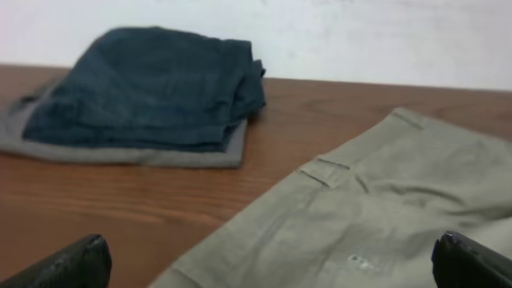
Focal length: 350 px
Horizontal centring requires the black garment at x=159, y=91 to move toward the right.
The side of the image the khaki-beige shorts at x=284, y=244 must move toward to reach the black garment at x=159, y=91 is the left.
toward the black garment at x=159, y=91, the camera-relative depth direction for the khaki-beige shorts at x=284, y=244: farther
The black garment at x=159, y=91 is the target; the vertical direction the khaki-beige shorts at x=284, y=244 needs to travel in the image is up.
